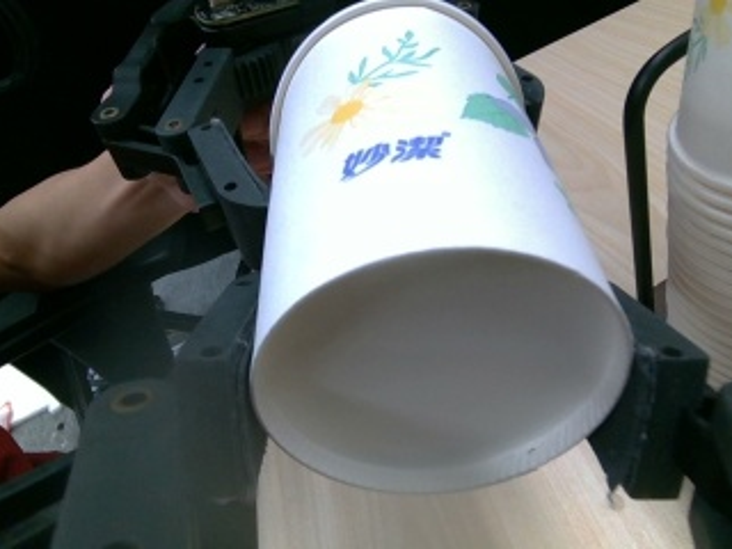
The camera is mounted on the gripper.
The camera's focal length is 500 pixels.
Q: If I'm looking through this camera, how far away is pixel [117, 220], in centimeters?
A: Its depth is about 33.3 centimeters.
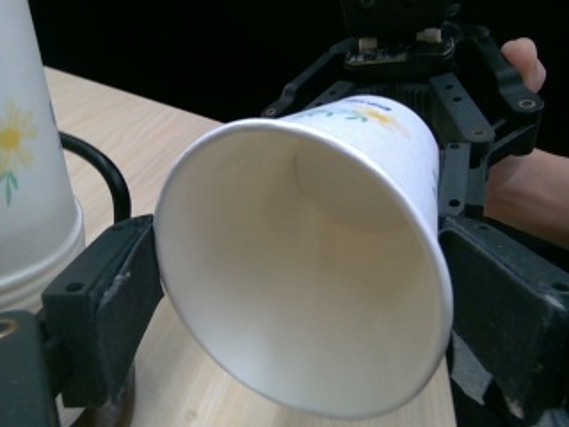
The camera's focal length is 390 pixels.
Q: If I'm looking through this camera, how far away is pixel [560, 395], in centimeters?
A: Its depth is about 6.5 centimeters.
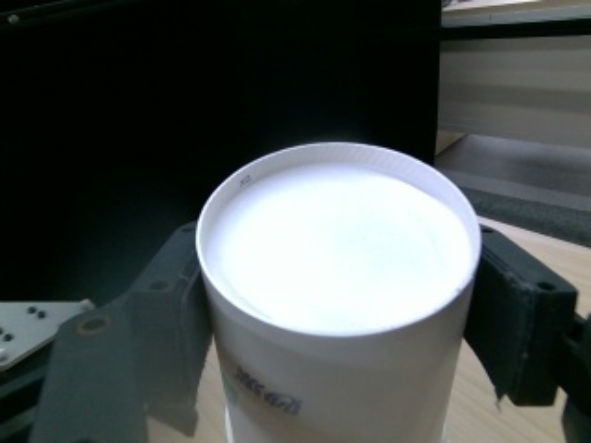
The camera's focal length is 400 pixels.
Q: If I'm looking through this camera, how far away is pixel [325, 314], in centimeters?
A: Its depth is about 7.1 centimeters.
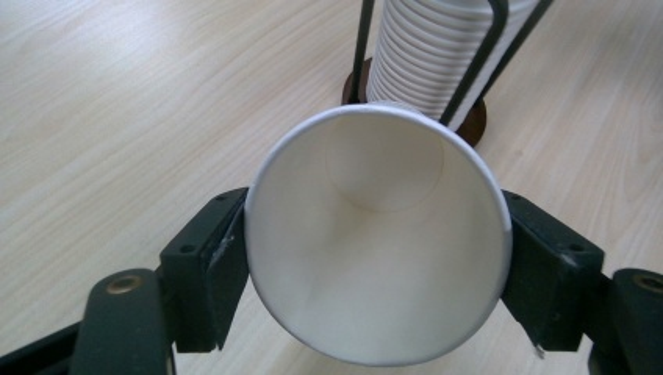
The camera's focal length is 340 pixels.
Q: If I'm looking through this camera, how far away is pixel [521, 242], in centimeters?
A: Its depth is about 7.4 centimeters.
